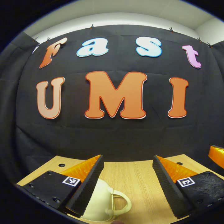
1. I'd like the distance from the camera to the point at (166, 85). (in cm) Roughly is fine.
56
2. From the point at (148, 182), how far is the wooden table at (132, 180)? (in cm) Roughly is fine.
10
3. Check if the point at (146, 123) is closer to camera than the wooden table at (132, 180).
No.
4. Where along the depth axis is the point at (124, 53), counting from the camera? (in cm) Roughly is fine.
54
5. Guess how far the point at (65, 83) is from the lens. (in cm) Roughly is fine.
61
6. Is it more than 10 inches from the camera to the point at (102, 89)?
Yes.
